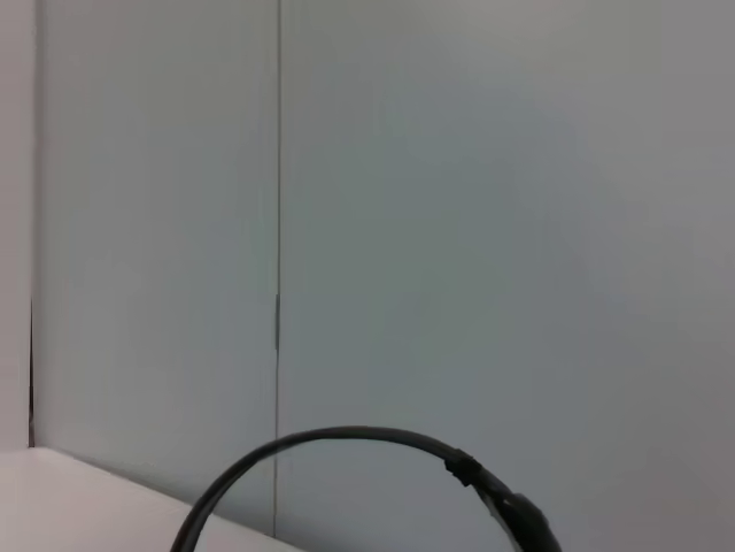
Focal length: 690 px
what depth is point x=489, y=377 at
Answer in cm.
46.7 cm.

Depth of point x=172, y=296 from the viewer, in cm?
67.7 cm.

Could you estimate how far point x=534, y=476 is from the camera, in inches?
17.6 in.

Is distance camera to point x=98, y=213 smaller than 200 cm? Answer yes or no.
Yes.

